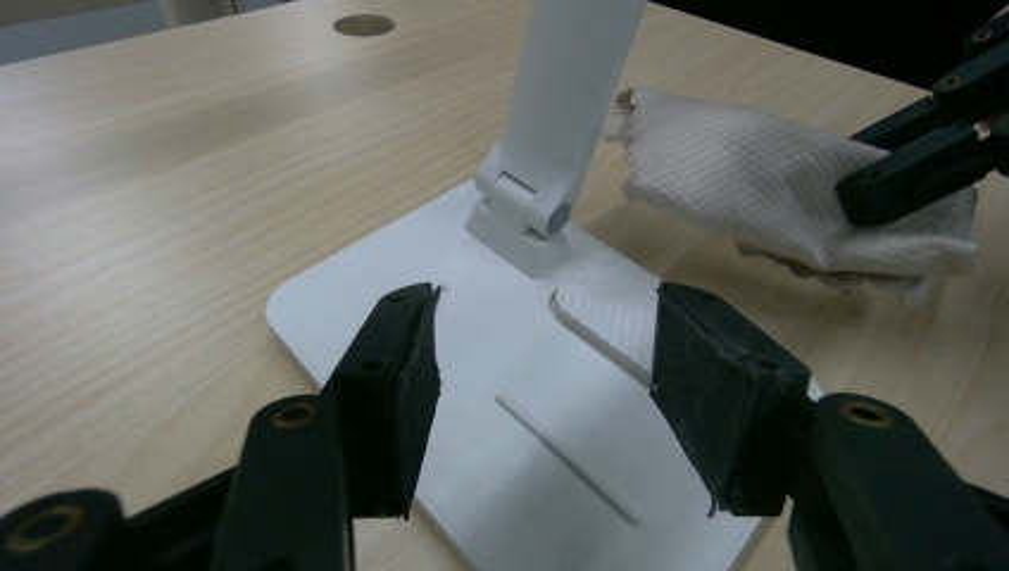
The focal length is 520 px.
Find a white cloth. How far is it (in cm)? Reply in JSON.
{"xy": [736, 170], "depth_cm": 18.0}
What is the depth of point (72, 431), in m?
0.164
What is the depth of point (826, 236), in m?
0.188
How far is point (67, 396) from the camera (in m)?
0.173
